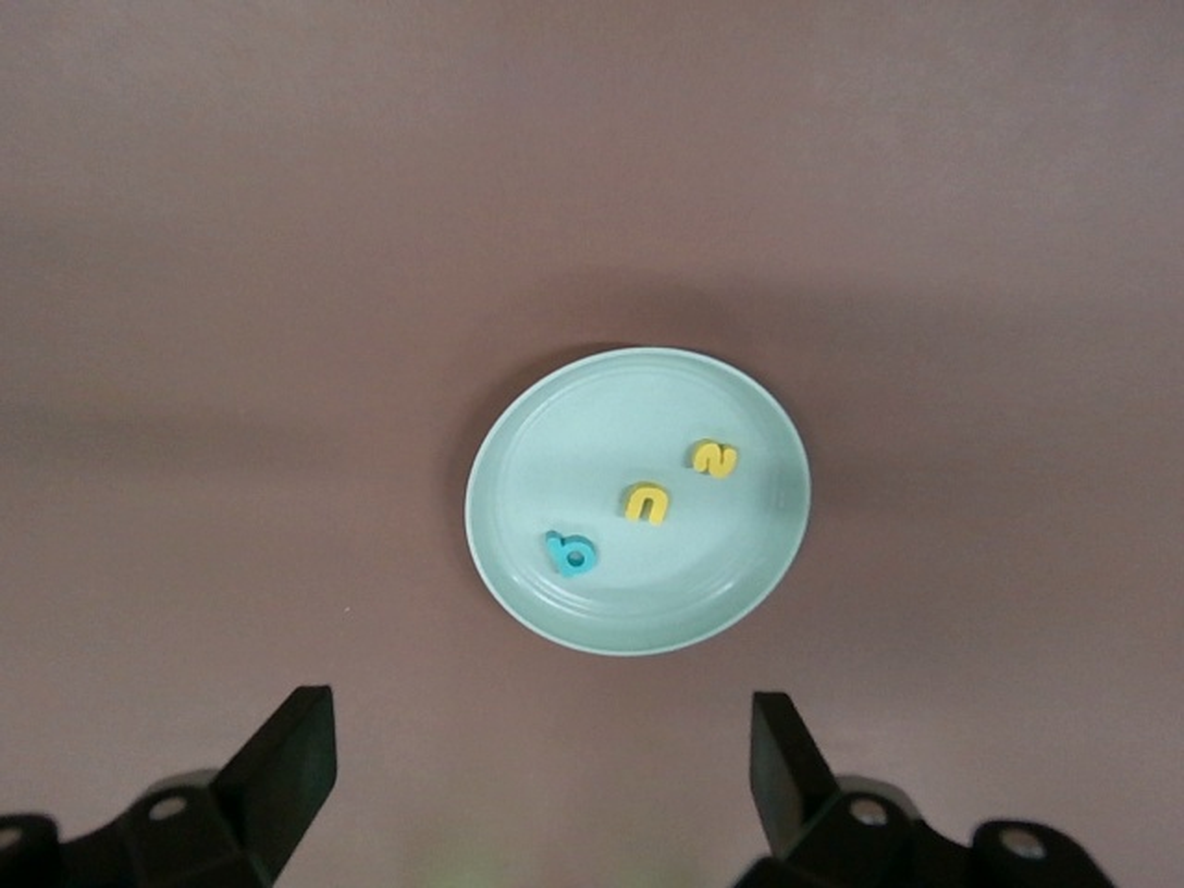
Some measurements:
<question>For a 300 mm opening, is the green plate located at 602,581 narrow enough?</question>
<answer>yes</answer>
